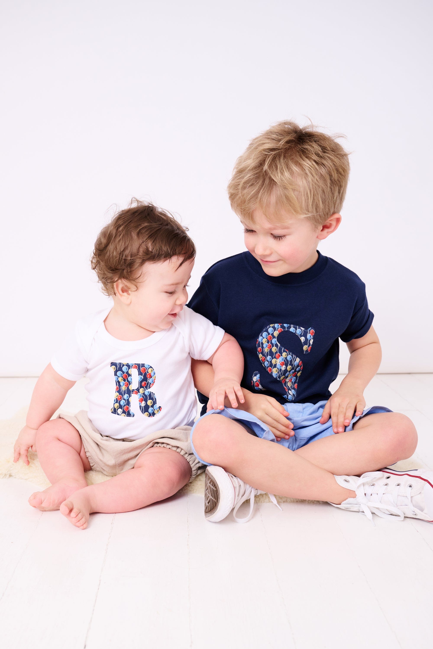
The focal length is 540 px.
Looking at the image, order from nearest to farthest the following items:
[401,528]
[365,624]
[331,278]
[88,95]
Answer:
[365,624]
[401,528]
[331,278]
[88,95]

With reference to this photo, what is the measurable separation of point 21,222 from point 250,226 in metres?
1.18

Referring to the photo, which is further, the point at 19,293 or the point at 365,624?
the point at 19,293

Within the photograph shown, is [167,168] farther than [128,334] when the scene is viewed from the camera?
Yes

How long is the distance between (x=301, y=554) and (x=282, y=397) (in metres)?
0.41

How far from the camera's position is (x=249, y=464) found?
3.51ft

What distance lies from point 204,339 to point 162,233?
0.28 meters

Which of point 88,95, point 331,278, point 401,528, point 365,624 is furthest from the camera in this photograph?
point 88,95

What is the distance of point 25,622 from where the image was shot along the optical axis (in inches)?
30.6

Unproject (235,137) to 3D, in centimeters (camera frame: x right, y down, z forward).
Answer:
(7, -70, 200)

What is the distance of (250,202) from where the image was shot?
43.6 inches

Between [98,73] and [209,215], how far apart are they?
639 mm

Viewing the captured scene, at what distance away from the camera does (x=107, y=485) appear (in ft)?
3.58

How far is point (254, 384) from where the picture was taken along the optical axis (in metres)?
1.30

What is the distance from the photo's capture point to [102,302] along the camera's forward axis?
2121 millimetres

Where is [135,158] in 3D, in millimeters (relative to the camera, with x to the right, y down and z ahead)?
(-299, -615, 1988)

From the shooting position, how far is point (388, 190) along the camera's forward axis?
6.78ft

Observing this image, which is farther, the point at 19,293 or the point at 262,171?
the point at 19,293

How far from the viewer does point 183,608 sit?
32.1 inches

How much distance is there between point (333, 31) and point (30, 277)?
1.45 m

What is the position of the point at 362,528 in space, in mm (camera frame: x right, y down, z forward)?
(286, 401, 1051)

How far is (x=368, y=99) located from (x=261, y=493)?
154cm

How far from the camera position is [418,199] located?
208 cm
